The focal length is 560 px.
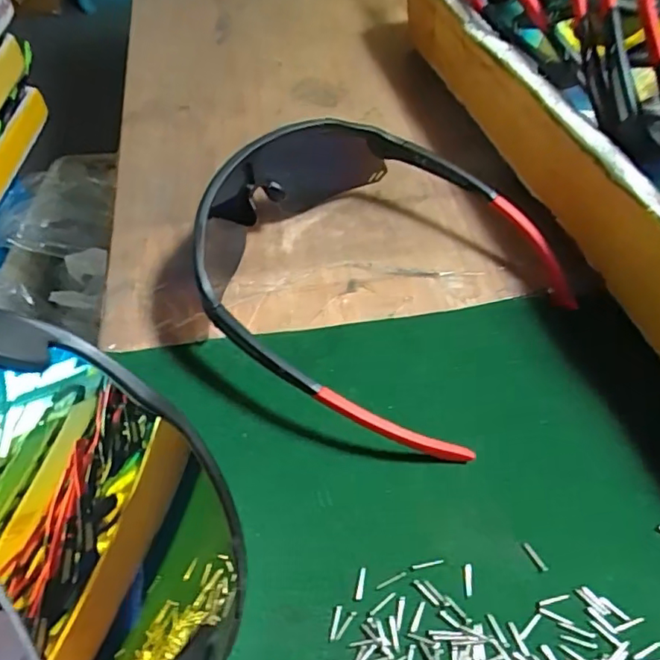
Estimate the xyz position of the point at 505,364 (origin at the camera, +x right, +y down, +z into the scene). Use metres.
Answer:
(0.086, 0.017, 0.272)

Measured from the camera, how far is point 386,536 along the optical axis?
8.85 inches

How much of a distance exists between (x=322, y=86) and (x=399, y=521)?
1.061 feet

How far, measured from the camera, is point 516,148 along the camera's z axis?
1.126ft

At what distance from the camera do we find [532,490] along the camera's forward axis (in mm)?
237

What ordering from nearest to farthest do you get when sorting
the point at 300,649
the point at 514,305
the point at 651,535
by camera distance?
1. the point at 300,649
2. the point at 651,535
3. the point at 514,305

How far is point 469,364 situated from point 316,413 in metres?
0.080

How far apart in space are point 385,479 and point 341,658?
0.069 m

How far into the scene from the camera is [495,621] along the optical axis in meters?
0.204

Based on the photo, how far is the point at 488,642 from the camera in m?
0.200

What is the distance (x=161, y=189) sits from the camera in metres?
0.355

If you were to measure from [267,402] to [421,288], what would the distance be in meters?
0.107

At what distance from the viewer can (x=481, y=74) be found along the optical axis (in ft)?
1.151

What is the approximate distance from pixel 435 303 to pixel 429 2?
0.760 ft

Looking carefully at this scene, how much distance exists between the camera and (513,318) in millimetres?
289

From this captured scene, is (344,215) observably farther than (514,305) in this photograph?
Yes

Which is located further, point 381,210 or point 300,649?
point 381,210

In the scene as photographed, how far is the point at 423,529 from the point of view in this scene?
0.740 feet

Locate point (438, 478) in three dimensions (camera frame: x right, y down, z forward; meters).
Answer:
(0.047, 0.064, 0.239)

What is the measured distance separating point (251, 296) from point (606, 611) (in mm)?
211

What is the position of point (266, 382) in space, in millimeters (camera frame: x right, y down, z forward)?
(-30, 24, 259)

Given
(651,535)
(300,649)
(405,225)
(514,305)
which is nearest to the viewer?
(300,649)

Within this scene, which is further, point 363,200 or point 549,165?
point 363,200
